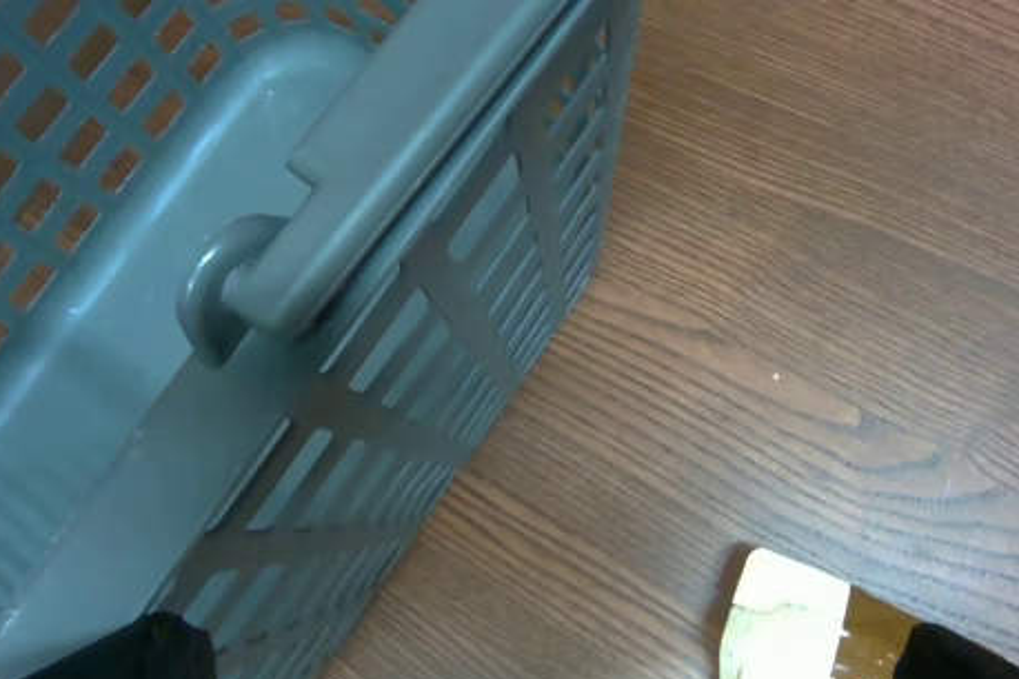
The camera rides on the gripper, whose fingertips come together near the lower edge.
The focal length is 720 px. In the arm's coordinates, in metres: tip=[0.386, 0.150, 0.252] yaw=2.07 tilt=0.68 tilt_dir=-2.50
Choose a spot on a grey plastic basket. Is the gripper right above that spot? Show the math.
Grey plastic basket: at (174, 174)
Going straight down, the gripper lands at: (600, 587)
Error right in the image ≈ -0.230 m
Error up in the image ≈ 0.215 m
Image right, in the arm's axes = (cos(yaw), sin(yaw)) = (cos(2.07), sin(2.07)) = (-0.479, 0.878)
Image up, in the arm's axes = (-sin(yaw), cos(yaw)) = (-0.878, -0.479)
Move = error right * image right + error up * image up = -0.230 * (-0.479, 0.878) + 0.215 * (-0.878, -0.479) = (-0.079, -0.305) m
Goal = tip + move = (0.386, 0.150) + (-0.079, -0.305) = (0.307, -0.155) m
Length of the move = sqrt((-0.079)^2 + (-0.305)^2) = 0.315 m
Lined up (within 0.02 m)? 0.315 >= 0.02, so no
